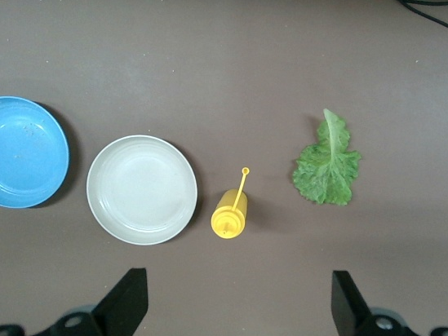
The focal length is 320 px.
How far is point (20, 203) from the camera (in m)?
0.567
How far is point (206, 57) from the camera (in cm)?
55.7
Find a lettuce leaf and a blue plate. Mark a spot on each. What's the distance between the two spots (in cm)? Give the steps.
Lettuce leaf: at (325, 173), depth ≈ 55.7 cm
Blue plate: at (33, 141), depth ≈ 56.5 cm
Gap in the image plane ≈ 52.7 cm
Depth gap = 56.5 - 55.7 = 0.8 cm
Total distance = sqrt(gap in the image plane^2 + depth gap^2) = sqrt(52.7^2 + 0.8^2) = 52.7 cm
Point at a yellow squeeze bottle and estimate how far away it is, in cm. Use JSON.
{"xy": [227, 222], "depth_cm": 43.2}
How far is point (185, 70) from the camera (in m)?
0.560
